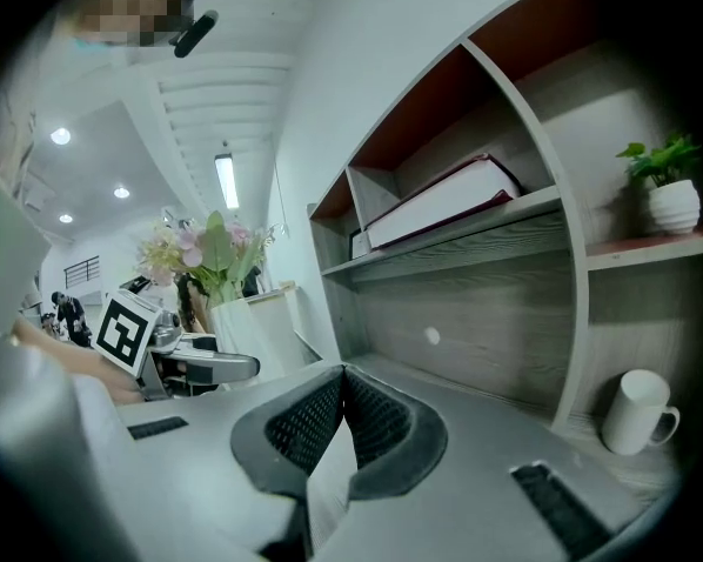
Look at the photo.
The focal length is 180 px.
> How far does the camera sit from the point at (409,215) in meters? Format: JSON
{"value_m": 0.227}
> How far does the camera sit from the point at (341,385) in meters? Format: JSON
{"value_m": 0.099}
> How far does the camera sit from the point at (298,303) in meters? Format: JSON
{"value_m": 1.767}
